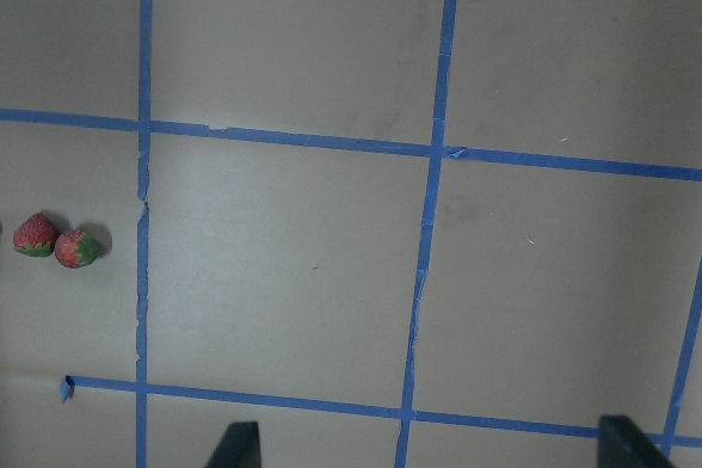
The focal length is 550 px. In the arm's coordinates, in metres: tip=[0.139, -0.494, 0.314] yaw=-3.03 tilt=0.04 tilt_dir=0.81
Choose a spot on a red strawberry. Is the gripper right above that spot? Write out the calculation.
Red strawberry: pixel (36, 236)
Going straight down, the gripper lands at: (412, 251)
Offset right in the image ≈ -0.312 m
Offset up in the image ≈ 0.022 m
Image right, in the arm's axes = (cos(yaw), sin(yaw)) = (cos(-3.03), sin(-3.03)) = (-0.994, -0.111)
Image up, in the arm's axes = (-sin(yaw), cos(yaw)) = (0.111, -0.994)
Move = offset right * image right + offset up * image up = -0.312 * (-0.994, -0.111) + 0.022 * (0.111, -0.994) = (0.313, 0.013) m
New position = tip + move = (0.139, -0.494) + (0.313, 0.013) = (0.452, -0.481) m
Distance to move = sqrt(0.313^2 + 0.013^2) = 0.313 m
Lined up (within 0.02 m)? 0.313 >= 0.02, so no
